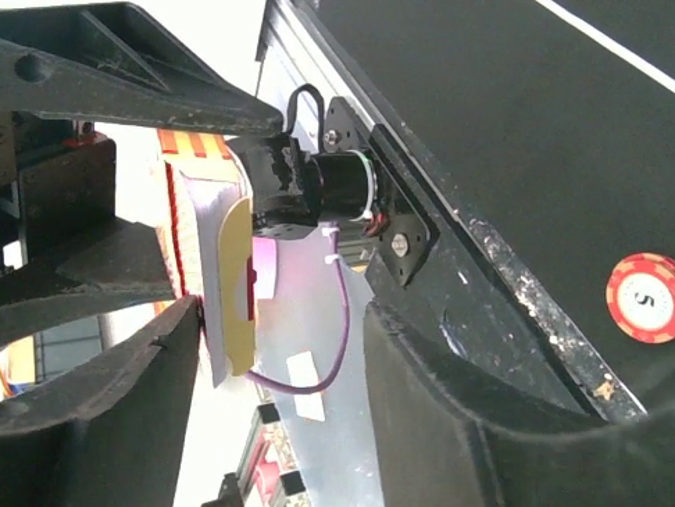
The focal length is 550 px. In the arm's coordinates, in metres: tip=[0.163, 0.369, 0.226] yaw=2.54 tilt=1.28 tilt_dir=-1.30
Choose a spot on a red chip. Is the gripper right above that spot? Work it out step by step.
Red chip: pixel (650, 292)
Going straight down, the gripper lands: right of the image
Error right in the image ≈ -0.033 m
Error up in the image ≈ -0.028 m
Image right, in the arm's axes = (cos(yaw), sin(yaw)) = (cos(2.54), sin(2.54)) = (-0.824, 0.566)
Image up, in the arm's axes = (-sin(yaw), cos(yaw)) = (-0.566, -0.824)
Move = error right × image right + error up × image up = -0.033 × (-0.824, 0.566) + (-0.028) × (-0.566, -0.824) = (0.043, 0.004) m
Goal = tip + move = (0.163, 0.369) + (0.043, 0.004) = (0.206, 0.373) m
Length of the move = √(0.043² + 0.004²) = 0.043 m
Lined up (within 0.02 m)? 0.043 ≥ 0.02, so no
